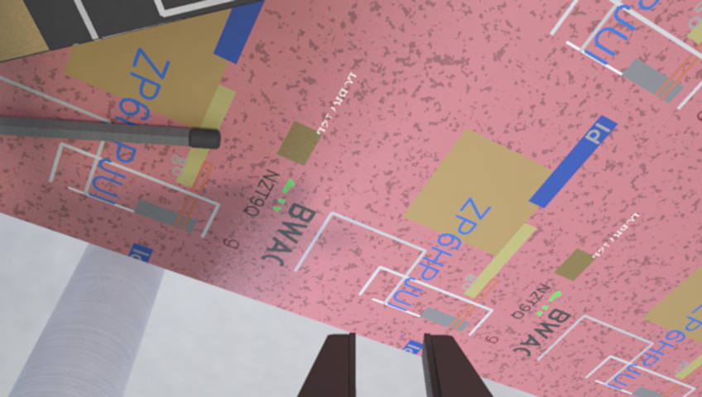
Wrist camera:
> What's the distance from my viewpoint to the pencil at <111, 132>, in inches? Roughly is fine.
I'd say 9 inches.
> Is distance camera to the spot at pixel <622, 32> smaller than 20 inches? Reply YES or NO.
YES.
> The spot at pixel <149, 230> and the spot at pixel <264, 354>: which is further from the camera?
It would be the spot at pixel <264, 354>.
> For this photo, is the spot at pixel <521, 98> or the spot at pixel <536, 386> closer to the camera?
It's the spot at pixel <521, 98>.
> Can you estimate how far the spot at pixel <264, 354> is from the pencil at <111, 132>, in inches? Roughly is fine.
Roughly 59 inches in a straight line.
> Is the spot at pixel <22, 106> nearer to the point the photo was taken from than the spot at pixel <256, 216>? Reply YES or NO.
YES.
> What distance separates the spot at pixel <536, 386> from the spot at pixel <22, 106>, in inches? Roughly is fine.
I'd say 13 inches.
